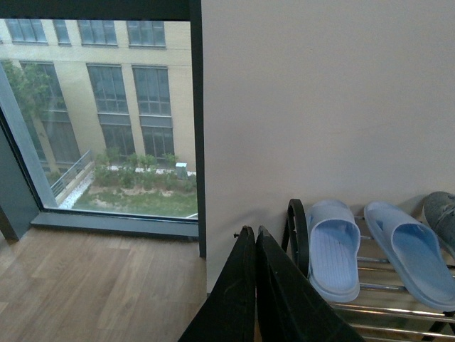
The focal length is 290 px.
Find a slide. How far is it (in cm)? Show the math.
Pixel: (334, 249)
Edges: (308, 252), (357, 250)
Size in pixels = √((357 − 308)² + (252 − 250)²) = 49 px
Actual size ≈ 8.7 cm
Distance = focal length × actual size / size in pixels = 290 × 8.7 / 49 = 51.5 cm
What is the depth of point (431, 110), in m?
0.516
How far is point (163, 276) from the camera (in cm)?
106.8
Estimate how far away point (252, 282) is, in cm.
7.0
